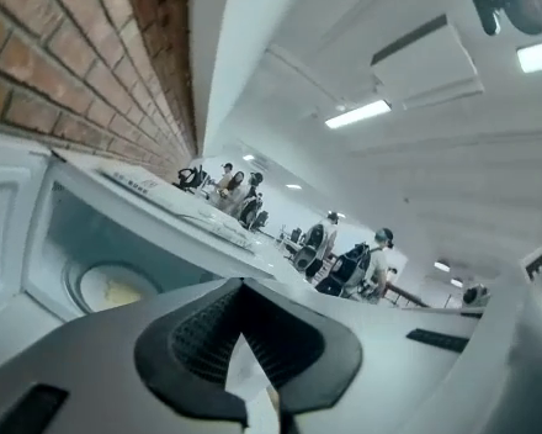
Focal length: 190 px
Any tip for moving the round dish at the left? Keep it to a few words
Keep it level, avoid spilling
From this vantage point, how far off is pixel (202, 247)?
Roughly 219 mm from the viewpoint.
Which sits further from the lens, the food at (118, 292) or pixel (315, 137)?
Pixel (315, 137), it's more distant.
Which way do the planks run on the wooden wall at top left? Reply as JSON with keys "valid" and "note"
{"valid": false, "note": "The wall at top left is brick, not wooden planks"}
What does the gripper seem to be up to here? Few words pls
Possibly handling a dish of food
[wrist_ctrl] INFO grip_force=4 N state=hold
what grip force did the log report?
The log reported a grip force of 4 N.
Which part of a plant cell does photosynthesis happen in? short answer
The chloroplast
